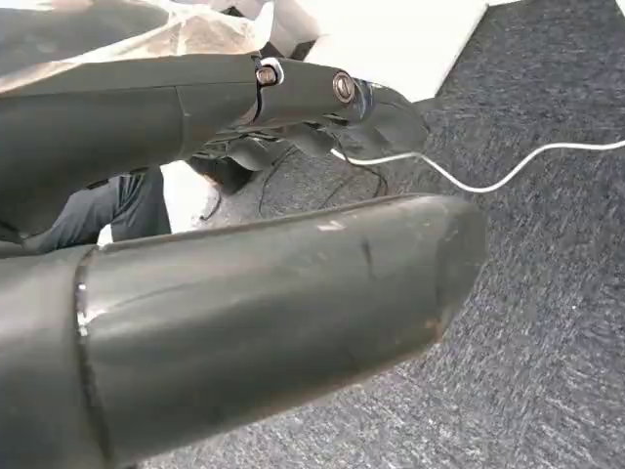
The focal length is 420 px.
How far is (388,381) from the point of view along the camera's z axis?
742mm

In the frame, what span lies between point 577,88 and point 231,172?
105.9 centimetres

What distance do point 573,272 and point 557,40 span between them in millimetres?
564

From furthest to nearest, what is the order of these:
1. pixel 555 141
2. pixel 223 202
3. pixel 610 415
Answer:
1. pixel 223 202
2. pixel 555 141
3. pixel 610 415

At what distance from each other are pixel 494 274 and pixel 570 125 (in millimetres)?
320

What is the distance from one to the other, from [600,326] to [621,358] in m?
0.048

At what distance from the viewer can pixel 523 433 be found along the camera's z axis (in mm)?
560

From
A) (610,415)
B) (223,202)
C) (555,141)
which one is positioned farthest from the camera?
(223,202)

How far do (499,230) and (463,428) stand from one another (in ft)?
1.132

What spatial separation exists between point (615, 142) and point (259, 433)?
0.868 meters

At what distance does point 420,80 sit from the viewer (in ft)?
3.650

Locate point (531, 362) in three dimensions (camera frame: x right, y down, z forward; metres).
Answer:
(0.319, 0.186, 0.600)

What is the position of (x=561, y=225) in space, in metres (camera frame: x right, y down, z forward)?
(0.409, -0.015, 0.679)

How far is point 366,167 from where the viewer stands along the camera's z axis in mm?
1101

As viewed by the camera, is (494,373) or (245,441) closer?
(494,373)

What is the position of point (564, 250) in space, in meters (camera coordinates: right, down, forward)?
(0.400, 0.026, 0.653)

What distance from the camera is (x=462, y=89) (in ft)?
3.305

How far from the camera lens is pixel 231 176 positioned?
1.495 m

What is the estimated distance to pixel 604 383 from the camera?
1.741 feet

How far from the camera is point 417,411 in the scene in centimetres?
67.6

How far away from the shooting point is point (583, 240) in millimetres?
643

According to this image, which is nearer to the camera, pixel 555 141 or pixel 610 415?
pixel 610 415

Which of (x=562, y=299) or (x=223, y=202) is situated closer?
(x=562, y=299)
